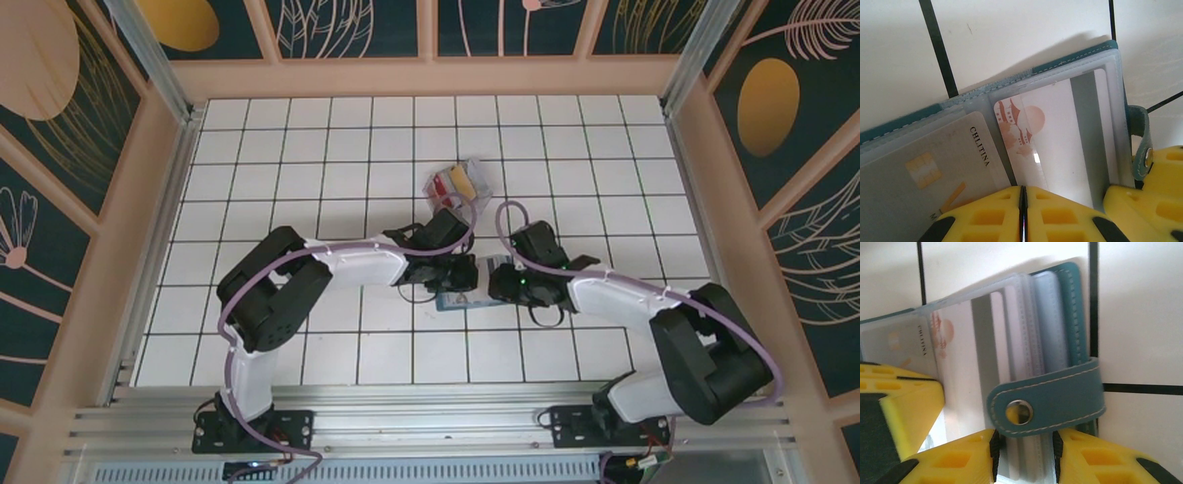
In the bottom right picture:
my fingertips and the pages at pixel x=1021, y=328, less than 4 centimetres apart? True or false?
false
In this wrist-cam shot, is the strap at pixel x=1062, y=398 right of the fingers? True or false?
true
